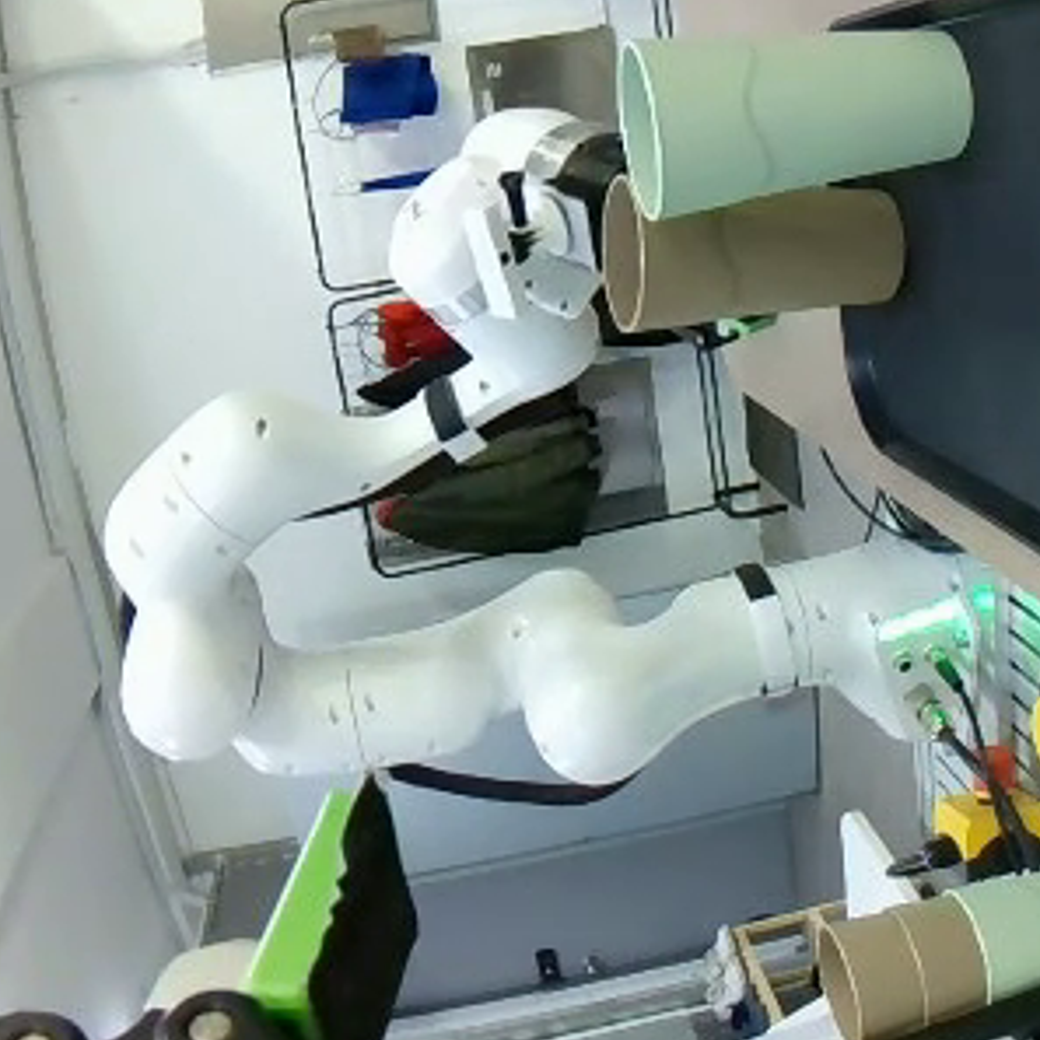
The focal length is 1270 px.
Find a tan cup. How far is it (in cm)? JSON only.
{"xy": [807, 250], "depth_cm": 67.9}
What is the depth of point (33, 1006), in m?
2.924
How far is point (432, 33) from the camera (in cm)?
403.2
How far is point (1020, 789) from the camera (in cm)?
100.4
